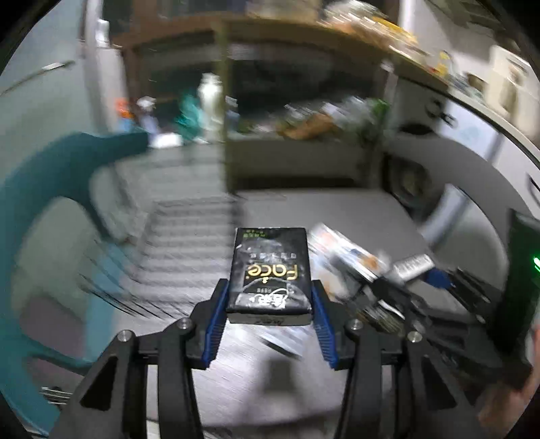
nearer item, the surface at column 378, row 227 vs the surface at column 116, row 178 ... the surface at column 378, row 227
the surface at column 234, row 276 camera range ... 11.4 centimetres
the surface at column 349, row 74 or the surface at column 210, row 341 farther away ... the surface at column 349, row 74
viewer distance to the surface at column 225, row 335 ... 26.1 centimetres
